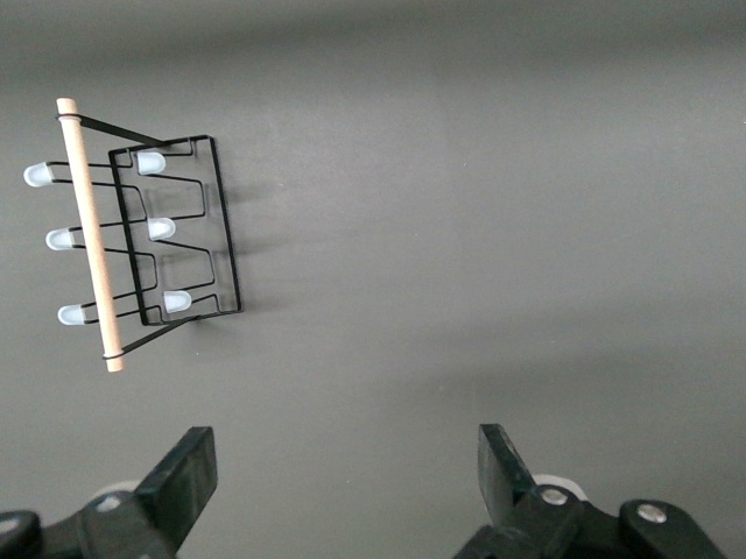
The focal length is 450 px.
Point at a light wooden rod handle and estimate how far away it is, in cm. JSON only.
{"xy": [65, 105], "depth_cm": 39.8}
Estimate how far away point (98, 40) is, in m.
0.555
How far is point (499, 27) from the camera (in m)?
0.545
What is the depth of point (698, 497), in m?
0.614
